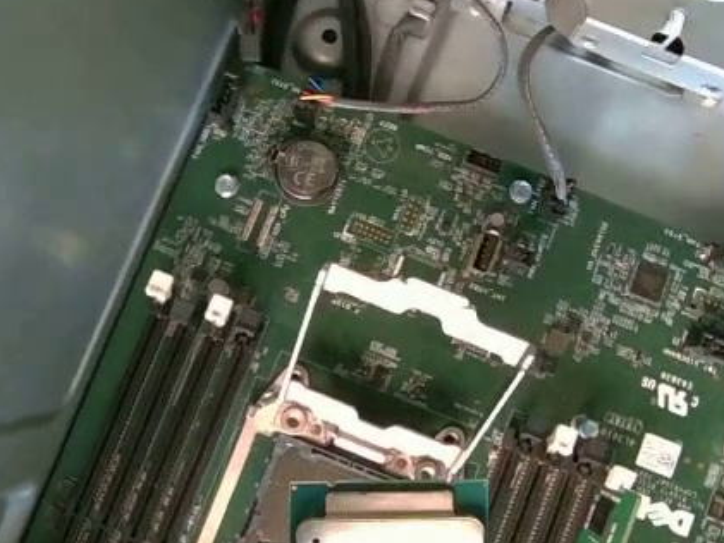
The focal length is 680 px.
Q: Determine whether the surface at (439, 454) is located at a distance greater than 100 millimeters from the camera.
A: Yes
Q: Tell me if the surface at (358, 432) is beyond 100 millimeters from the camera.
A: Yes
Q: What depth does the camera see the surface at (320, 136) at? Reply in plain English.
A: Looks like 237 millimeters.
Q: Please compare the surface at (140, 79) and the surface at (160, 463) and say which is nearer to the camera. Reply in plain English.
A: Should be the surface at (140, 79).
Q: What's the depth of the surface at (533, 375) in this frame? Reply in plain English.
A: 228 millimeters, roughly.
